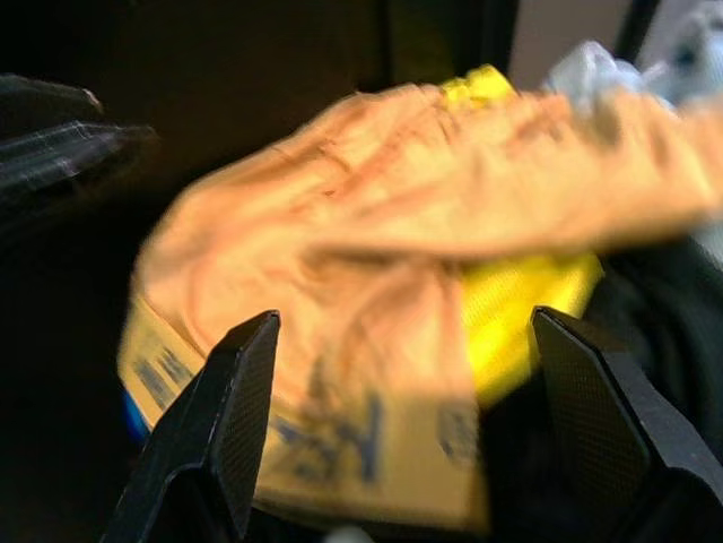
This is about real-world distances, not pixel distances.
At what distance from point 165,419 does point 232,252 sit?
0.433 feet

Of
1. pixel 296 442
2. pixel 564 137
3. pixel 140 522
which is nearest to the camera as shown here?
pixel 140 522

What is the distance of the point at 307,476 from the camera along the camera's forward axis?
14.8 centimetres

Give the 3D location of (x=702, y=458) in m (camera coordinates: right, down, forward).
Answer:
(0.049, 0.027, 0.065)

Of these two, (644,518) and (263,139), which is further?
(263,139)

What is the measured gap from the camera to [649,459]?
2.63 inches

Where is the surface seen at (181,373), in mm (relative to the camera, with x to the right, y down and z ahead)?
(-70, 41, 174)

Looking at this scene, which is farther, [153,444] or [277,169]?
[277,169]

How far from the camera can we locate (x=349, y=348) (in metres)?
0.171

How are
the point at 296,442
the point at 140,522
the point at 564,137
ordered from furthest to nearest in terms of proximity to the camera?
the point at 564,137
the point at 296,442
the point at 140,522

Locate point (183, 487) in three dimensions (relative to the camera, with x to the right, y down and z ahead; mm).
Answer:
(-26, 32, 66)

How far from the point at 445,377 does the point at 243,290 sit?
9.6cm

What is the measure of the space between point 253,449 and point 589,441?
6.2cm

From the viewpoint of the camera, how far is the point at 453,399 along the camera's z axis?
14.1 cm

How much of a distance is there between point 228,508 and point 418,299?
0.365ft

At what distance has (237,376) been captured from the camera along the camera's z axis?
0.082 m

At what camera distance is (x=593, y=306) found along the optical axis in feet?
0.486

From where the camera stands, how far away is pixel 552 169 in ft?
0.631

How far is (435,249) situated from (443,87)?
0.196 meters

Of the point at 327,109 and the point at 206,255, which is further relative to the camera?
the point at 327,109

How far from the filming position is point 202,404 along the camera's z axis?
76 mm

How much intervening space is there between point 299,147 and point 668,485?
0.795 feet

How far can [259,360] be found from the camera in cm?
9.4
